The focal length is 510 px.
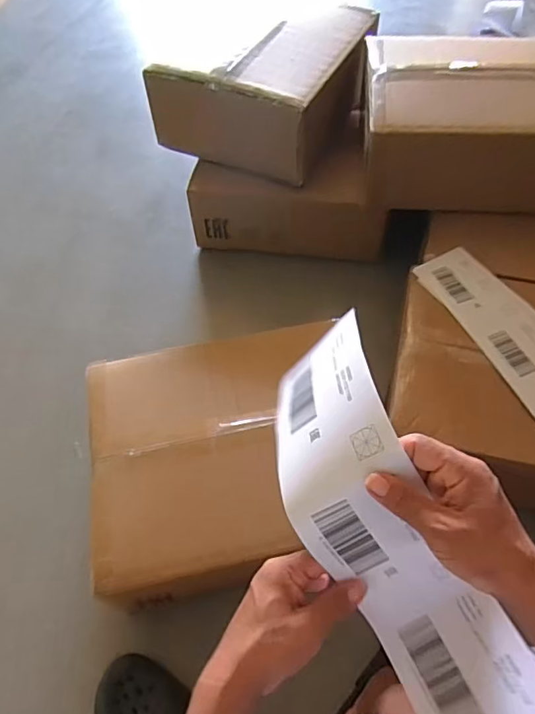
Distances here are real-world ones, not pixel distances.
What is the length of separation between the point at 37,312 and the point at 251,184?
0.488 m

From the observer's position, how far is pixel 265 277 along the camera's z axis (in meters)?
1.078

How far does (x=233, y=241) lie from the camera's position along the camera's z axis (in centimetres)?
104.6

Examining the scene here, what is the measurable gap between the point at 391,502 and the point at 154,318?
75.7cm

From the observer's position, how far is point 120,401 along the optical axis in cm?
71.5

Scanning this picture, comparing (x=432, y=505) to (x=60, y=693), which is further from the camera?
(x=60, y=693)

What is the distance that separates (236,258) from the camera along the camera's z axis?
106.0cm

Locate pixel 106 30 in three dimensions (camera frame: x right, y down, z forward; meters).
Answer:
(-0.490, -0.994, 1.567)

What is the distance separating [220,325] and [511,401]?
58.0cm

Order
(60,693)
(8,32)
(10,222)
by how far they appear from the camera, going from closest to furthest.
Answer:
(60,693), (10,222), (8,32)

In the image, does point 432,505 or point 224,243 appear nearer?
point 432,505

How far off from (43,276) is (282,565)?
0.881m

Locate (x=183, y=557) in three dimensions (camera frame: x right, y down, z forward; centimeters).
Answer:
(-10.1, 24.4, 62.0)

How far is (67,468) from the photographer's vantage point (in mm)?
825

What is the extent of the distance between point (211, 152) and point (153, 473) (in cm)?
61.5

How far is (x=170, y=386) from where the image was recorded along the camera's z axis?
73.8cm

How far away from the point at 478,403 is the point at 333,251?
0.478 metres

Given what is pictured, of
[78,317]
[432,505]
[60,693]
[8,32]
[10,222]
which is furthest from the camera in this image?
[8,32]

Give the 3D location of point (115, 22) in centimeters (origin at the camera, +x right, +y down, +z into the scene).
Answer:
(-47.0, -104.0, 159.6)

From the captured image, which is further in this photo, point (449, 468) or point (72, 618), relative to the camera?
point (72, 618)

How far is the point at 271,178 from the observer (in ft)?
3.167

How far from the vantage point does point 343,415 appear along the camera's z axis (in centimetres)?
39.1

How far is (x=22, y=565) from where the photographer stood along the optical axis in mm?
743
